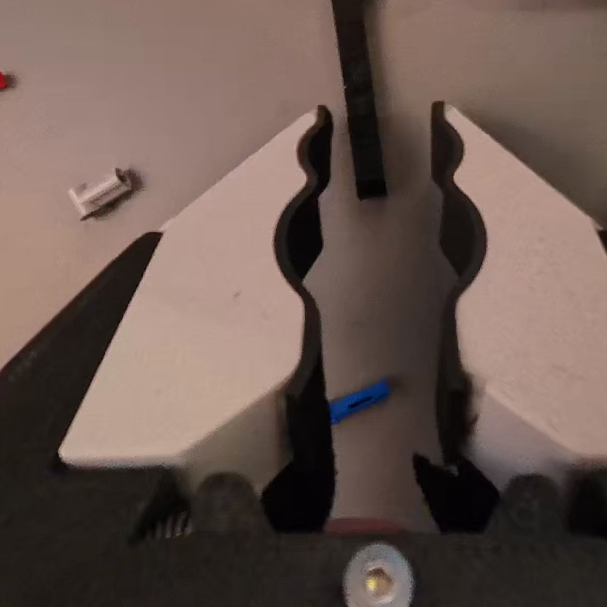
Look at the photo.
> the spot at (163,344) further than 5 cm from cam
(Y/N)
Y
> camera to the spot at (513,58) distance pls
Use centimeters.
14.4
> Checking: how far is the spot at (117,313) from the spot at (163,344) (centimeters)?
1.0
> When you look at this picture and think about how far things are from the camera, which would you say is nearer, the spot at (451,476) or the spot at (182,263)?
spot at (182,263)
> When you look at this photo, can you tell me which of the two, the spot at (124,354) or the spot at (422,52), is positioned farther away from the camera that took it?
spot at (422,52)
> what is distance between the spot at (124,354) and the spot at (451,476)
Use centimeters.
11.2
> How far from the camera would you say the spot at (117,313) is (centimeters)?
8.6
